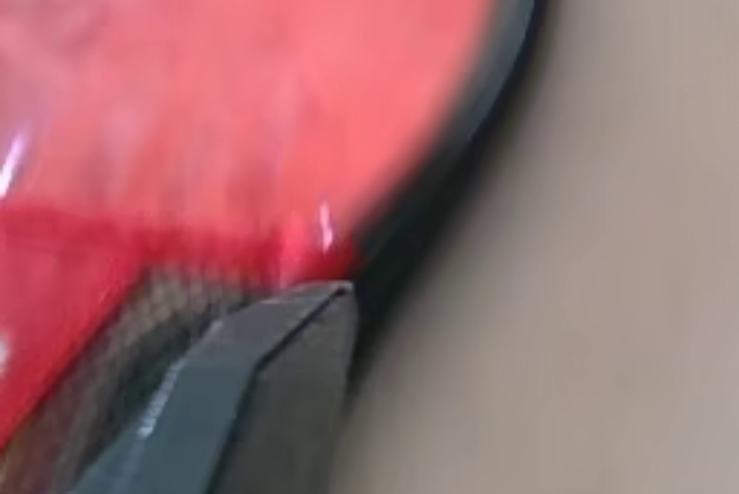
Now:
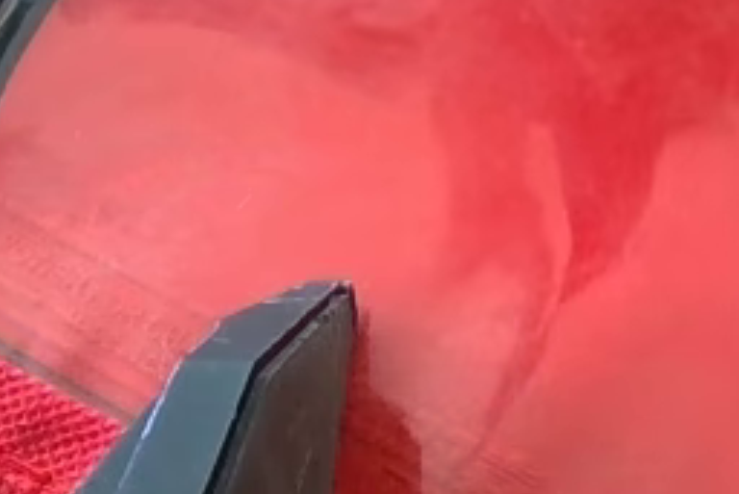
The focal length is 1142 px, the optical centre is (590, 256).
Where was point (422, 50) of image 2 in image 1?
[140, 11]
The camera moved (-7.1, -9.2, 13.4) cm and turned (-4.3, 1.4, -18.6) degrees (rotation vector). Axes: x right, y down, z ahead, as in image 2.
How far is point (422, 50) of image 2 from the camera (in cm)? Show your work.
Match in image 1: (140, 11)
Lens distortion: small
Without the rotation = (140, 11) rotated by (4.3, -1.4, 18.6) degrees = (216, -223)
Shift in y = -223 - 50 = -273 px
Pixels from centre = -223 - 256 = -479 px
Depth = (focal length * move down - pixels from centre * move ahead) / shift = (1142 * (-9.2) - (-479) * 13.4) / (-273) = (-10506.4 - (-6418.6)) / (-273) = -4087.8 / (-273) = 15.0 cm
